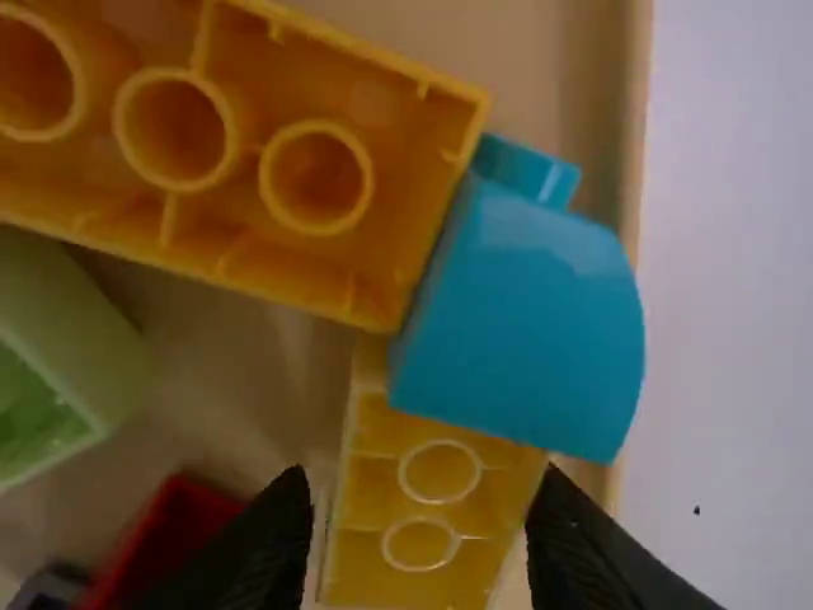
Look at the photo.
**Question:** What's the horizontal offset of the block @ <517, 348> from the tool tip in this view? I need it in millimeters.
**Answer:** I'd say 11 mm right.

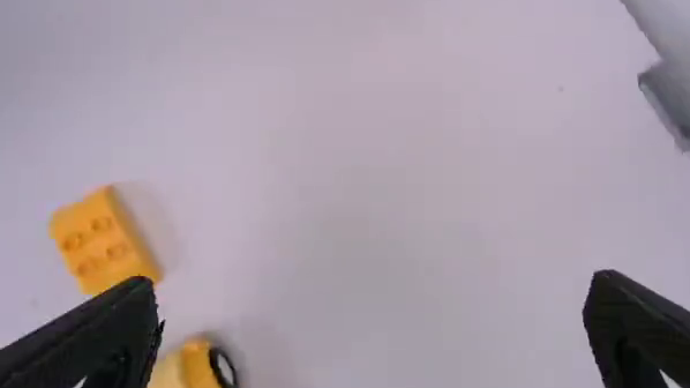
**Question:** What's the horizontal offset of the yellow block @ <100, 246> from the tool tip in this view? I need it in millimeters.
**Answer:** I'd say 144 mm left.

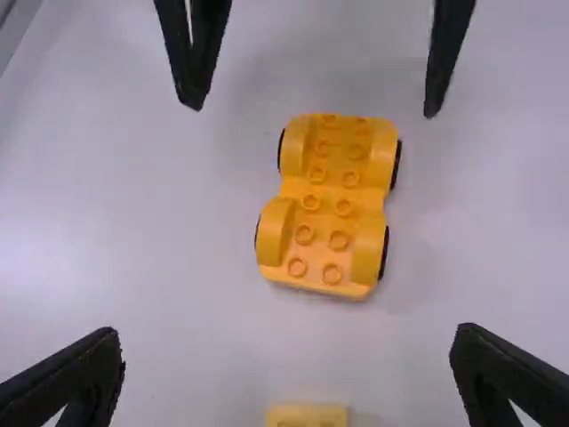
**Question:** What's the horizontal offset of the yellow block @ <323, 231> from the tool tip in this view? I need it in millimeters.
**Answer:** I'd say 16 mm right.

